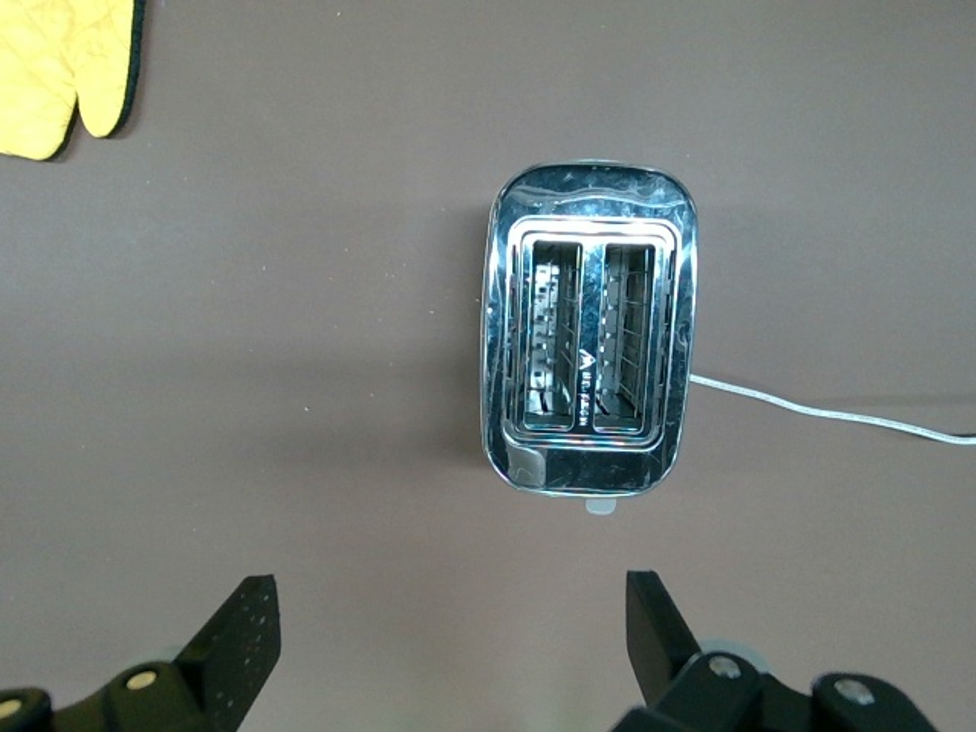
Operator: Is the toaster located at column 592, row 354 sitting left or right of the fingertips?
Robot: right
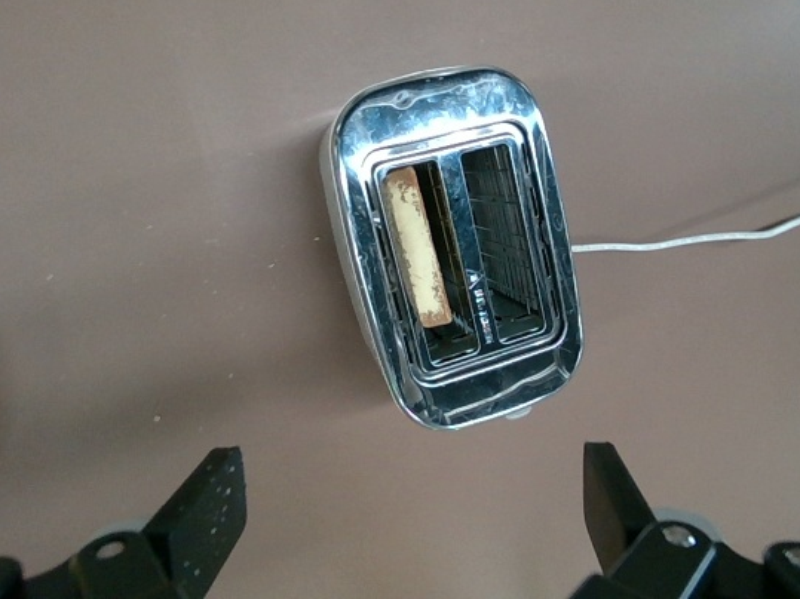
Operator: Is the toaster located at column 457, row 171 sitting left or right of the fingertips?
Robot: right
